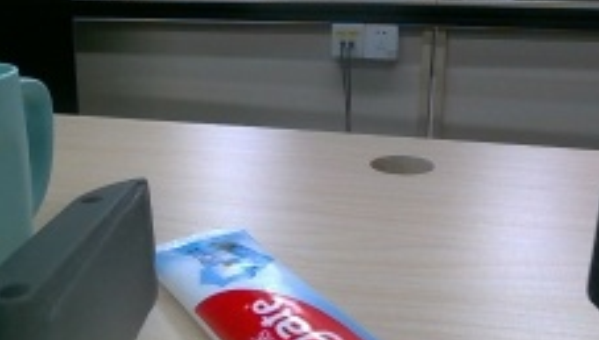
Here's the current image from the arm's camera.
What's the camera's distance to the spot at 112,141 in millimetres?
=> 527 mm, roughly.
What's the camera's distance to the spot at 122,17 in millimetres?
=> 1432 mm, roughly.
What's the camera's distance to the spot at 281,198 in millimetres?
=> 376 mm, roughly.
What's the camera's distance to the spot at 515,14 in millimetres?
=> 1041 mm, roughly.
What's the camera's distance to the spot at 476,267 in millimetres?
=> 280 mm, roughly.
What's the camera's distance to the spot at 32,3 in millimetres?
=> 1476 mm, roughly.
